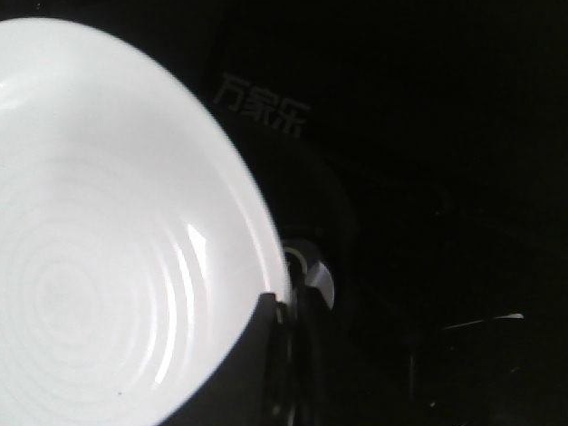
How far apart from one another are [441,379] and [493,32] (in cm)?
13.9

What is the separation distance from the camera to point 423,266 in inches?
7.26

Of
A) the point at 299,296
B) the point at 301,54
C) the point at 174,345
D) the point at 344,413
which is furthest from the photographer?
the point at 301,54

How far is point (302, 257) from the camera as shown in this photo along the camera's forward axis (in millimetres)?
164

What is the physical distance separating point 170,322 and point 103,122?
0.07 metres

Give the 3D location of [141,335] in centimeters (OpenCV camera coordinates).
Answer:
(-4.8, 4.2, 15.4)

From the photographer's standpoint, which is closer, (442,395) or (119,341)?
(119,341)

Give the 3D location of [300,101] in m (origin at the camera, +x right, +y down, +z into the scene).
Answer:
(0.007, -0.049, 0.194)

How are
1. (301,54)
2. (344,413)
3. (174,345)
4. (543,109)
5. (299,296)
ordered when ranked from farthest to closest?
(301,54) → (543,109) → (174,345) → (299,296) → (344,413)

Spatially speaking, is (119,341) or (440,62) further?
(440,62)

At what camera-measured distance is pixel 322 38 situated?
19.1cm

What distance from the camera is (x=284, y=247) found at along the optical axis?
0.16 m

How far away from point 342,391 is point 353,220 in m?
0.12

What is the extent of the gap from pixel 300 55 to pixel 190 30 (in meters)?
0.05

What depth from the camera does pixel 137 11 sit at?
212 mm

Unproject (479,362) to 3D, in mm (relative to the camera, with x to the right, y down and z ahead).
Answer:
(78, 59, 180)

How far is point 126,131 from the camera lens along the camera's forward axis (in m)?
0.14

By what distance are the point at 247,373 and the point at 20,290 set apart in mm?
120

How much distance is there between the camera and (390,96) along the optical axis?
184 mm

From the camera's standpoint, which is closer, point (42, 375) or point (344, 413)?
point (344, 413)

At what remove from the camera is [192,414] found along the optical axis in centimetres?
6.6

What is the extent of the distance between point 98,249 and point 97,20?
0.13m

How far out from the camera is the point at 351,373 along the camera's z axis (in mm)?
76
